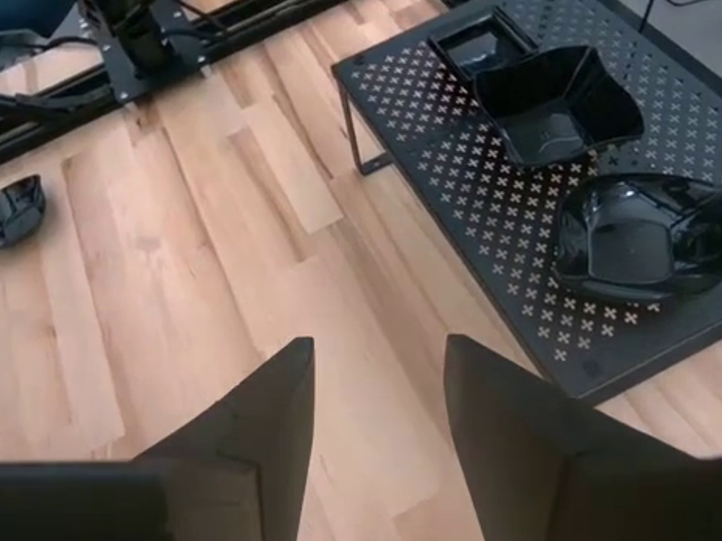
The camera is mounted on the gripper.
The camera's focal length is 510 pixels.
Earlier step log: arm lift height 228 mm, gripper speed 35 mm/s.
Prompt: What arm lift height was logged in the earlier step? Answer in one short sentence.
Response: The logged arm lift height was 228 mm.

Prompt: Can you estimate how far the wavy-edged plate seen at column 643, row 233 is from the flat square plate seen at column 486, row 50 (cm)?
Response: 20 cm

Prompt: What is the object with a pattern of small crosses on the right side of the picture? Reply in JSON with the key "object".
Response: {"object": "black metal rack"}

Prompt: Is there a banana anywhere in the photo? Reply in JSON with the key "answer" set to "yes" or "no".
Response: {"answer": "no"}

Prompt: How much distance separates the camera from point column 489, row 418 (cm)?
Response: 8 cm

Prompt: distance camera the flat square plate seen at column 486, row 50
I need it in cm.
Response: 41 cm

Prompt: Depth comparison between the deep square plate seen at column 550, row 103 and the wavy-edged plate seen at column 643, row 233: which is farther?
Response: The deep square plate

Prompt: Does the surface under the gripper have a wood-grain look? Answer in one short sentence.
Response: Yes, the surface has a light wood-grain look.

